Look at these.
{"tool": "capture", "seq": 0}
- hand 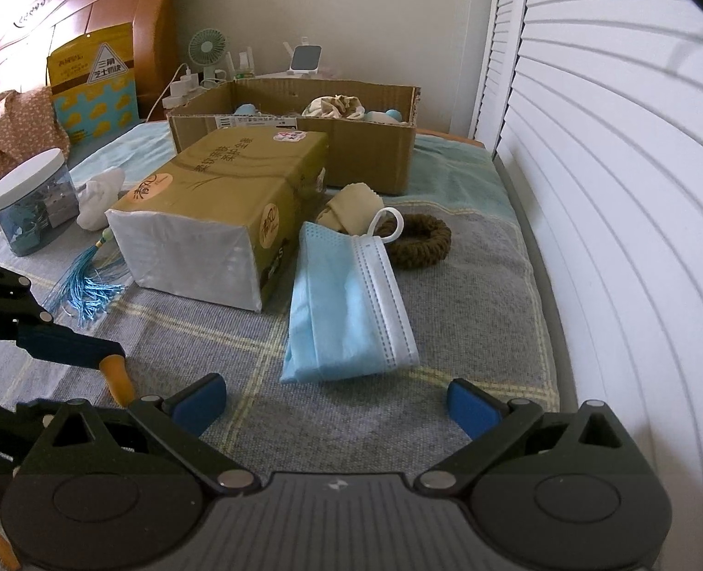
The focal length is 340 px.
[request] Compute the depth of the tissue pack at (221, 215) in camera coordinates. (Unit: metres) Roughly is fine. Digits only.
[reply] 0.15
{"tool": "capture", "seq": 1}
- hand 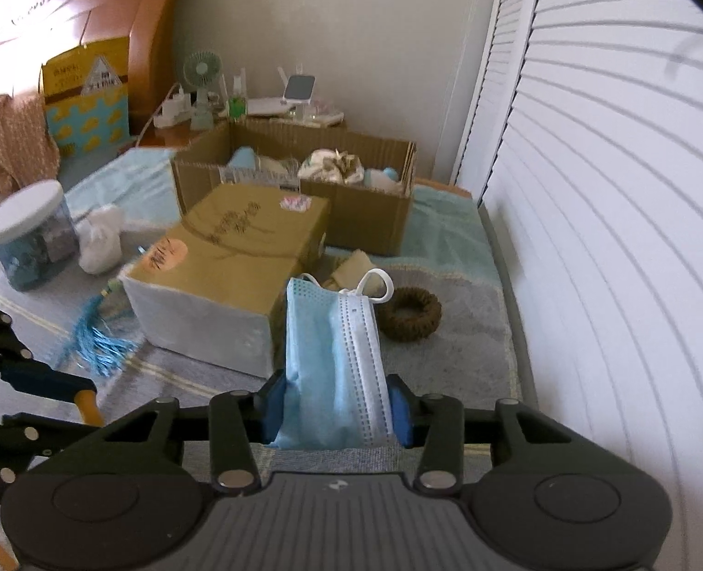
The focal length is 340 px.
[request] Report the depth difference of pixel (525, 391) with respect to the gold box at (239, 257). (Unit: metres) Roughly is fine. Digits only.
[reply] 0.03
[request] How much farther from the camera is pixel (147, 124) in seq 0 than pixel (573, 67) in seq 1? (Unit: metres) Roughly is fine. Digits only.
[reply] 0.25
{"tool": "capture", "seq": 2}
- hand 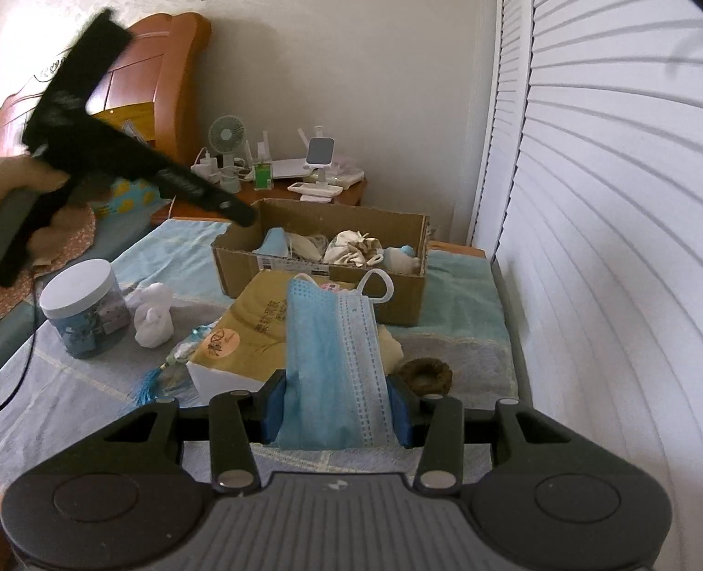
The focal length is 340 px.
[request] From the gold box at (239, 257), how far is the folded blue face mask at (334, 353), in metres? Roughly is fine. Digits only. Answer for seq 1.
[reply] 0.09
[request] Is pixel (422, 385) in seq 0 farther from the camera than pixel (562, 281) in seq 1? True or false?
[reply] False
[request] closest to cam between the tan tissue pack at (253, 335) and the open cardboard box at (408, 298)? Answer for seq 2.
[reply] tan tissue pack
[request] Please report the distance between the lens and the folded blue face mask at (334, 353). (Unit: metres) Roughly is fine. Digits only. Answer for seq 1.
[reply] 0.13
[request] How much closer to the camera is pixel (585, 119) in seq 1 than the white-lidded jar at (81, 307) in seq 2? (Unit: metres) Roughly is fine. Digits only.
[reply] 0.06
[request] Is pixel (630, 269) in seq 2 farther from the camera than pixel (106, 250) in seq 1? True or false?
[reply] False
